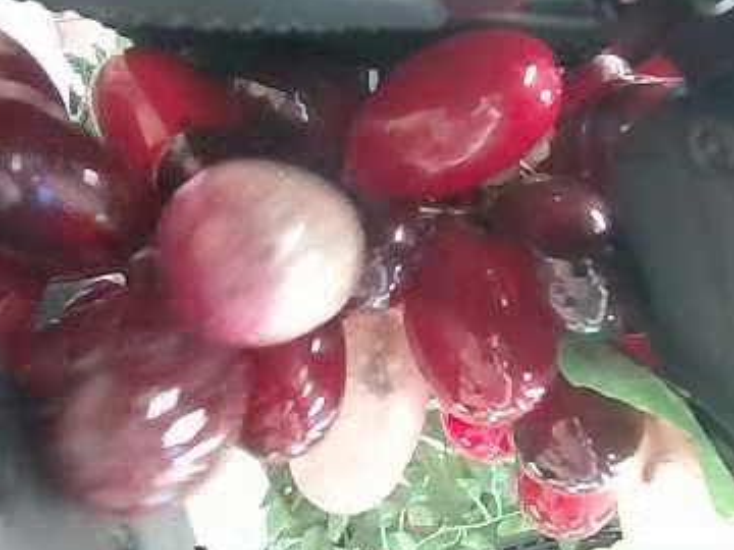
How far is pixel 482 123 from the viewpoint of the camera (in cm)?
6.8

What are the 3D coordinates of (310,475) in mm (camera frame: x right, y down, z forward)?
(-9, 33, 102)

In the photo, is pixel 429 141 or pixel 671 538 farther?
pixel 671 538

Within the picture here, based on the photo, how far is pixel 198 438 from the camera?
70 mm

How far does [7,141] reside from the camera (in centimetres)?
6.3

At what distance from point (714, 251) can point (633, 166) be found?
1.2 centimetres

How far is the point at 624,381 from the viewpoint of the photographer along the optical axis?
0.083 metres

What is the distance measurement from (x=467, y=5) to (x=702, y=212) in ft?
0.103

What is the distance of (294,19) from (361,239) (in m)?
0.027

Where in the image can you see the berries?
[266, 257]

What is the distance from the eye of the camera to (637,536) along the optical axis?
0.097 m

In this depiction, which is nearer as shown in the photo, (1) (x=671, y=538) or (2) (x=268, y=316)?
(2) (x=268, y=316)

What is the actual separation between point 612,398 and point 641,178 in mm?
33

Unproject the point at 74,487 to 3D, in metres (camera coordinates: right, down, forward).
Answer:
(-0.032, 0.023, 0.068)

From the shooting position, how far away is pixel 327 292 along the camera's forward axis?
6.9 centimetres

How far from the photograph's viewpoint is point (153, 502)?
0.073 meters

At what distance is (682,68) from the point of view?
61mm
